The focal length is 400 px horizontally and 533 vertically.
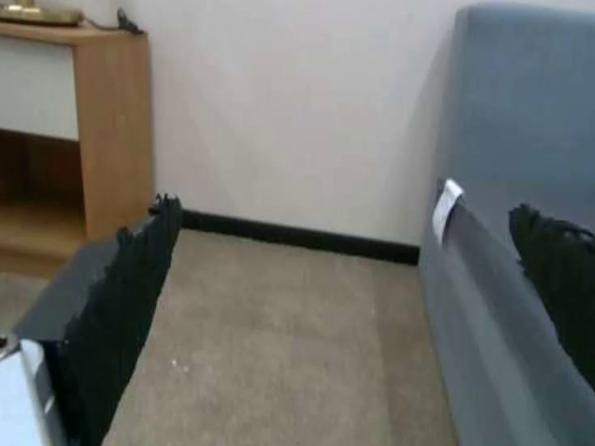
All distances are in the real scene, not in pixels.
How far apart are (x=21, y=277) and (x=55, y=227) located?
0.385ft

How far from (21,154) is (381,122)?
1.056 m

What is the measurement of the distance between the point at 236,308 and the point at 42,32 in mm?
598

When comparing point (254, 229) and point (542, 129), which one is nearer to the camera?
point (542, 129)

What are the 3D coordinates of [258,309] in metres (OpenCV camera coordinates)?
(-0.094, 0.158, 0.961)

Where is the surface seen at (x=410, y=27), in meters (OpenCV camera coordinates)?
(0.304, -0.395, 1.041)

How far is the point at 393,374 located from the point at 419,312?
22.2cm

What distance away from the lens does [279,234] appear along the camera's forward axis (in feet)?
3.996

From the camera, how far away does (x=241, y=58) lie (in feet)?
3.646

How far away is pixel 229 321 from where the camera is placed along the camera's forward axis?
3.002 feet

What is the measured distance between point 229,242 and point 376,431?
0.643 meters

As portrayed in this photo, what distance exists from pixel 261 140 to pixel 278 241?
238 mm

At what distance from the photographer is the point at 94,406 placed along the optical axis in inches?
3.14

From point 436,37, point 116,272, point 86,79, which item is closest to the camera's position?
point 116,272

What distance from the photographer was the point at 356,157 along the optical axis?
3.756 ft

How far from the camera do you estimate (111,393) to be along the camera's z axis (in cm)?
8.6

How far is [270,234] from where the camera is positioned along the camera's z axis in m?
1.220

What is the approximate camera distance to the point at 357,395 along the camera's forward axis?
774mm

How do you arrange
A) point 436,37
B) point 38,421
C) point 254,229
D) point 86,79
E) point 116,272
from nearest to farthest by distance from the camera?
point 38,421 < point 116,272 < point 86,79 < point 436,37 < point 254,229

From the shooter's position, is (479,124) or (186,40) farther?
(186,40)

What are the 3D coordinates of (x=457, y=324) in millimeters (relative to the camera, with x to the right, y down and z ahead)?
(283, 135, 687)

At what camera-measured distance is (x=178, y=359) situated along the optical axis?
31.81 inches
